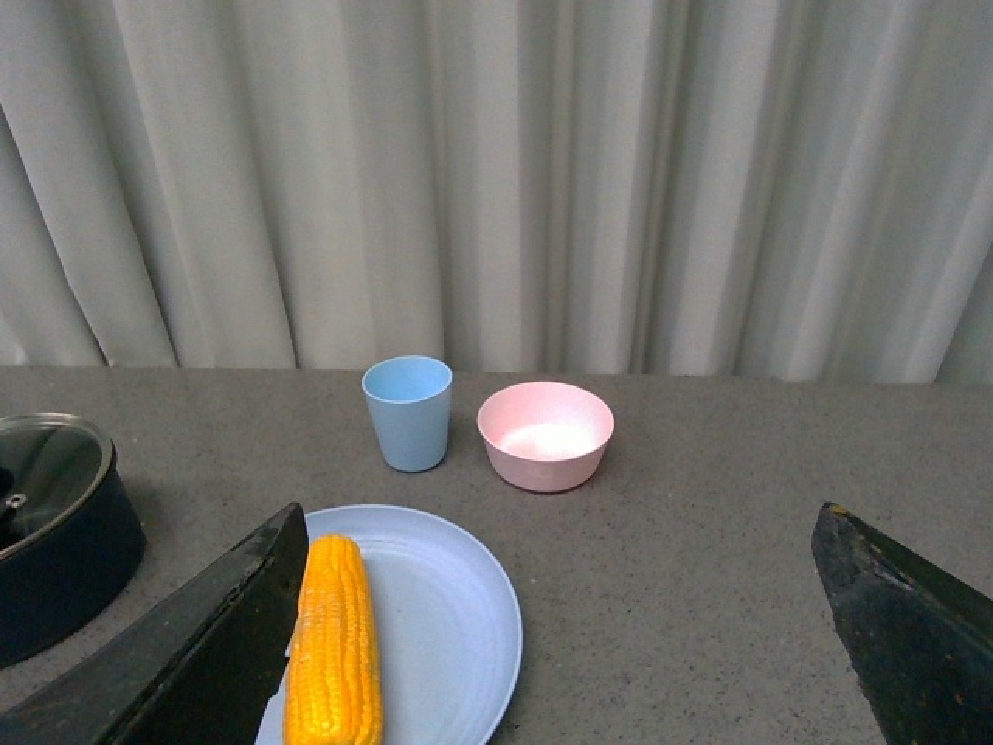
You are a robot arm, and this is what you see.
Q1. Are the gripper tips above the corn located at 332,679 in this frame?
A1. Yes

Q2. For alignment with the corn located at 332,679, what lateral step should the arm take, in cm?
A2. Left: 9.5 centimeters

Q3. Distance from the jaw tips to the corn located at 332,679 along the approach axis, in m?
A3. 0.125 meters

